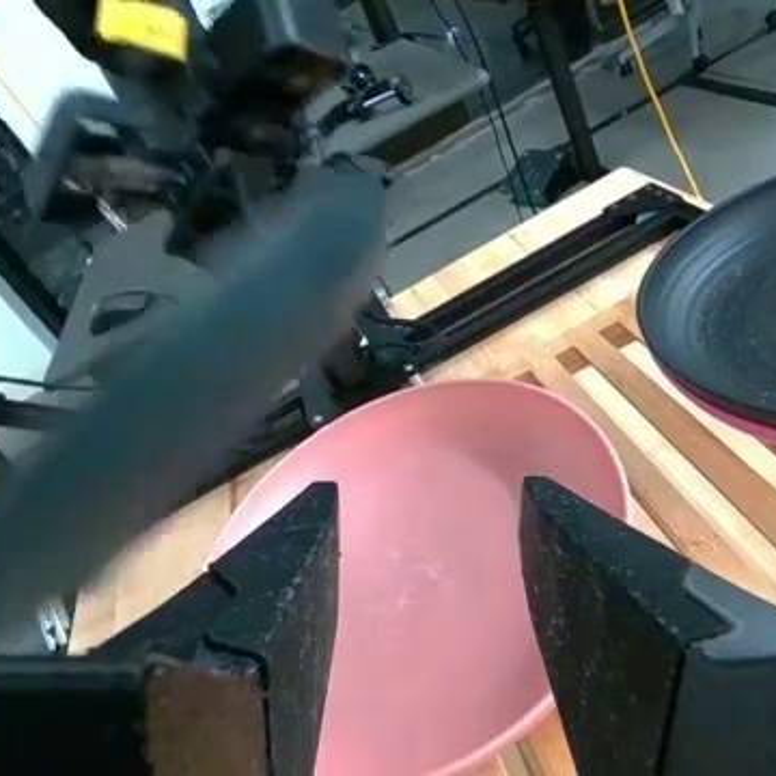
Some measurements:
> State the distance between the gripper fingertips and the pink plate located at x=414, y=565. Answer in a sentence.
Measured from the fingertips, the pink plate located at x=414, y=565 is 0.218 meters away.
